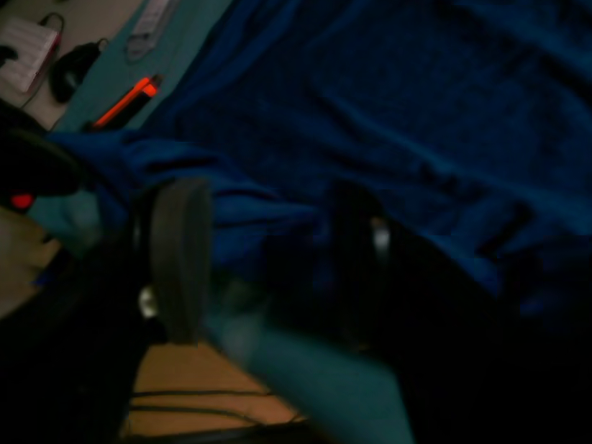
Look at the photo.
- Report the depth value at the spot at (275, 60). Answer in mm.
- approx. 382 mm
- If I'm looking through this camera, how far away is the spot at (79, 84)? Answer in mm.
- approx. 550 mm
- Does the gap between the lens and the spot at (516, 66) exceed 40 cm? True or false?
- false
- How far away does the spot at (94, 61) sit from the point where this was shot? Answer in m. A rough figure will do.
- approx. 0.55 m
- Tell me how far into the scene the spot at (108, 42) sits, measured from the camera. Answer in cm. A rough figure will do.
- approx. 57 cm
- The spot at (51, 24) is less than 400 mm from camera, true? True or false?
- false
